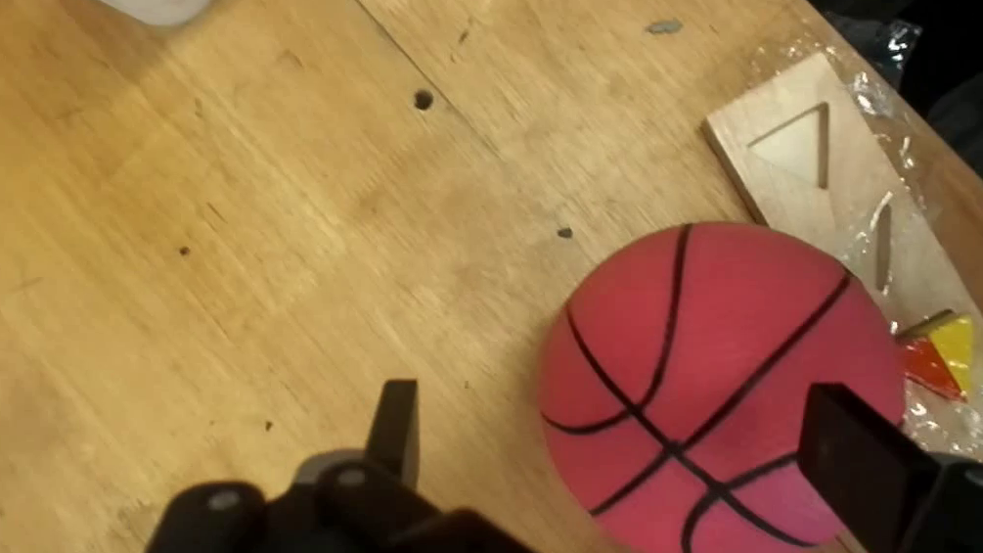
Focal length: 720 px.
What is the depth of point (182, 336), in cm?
34.1
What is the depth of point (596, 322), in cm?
22.5
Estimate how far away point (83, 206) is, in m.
0.348
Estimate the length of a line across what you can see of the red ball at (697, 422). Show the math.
True span ≈ 11.1 cm
Edge pixels: (629, 545), (800, 241)
Span in the image = √((800 - 629)² + (545 - 241)²) = 349 px
